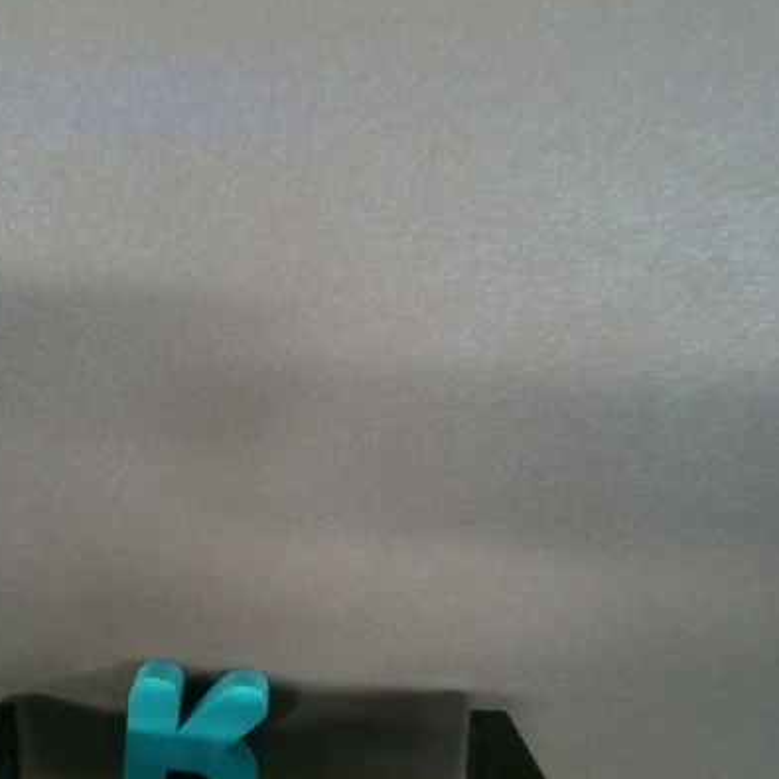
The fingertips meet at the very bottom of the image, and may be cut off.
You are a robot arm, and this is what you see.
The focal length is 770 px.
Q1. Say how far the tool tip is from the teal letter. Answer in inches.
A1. 0.7 inches away.

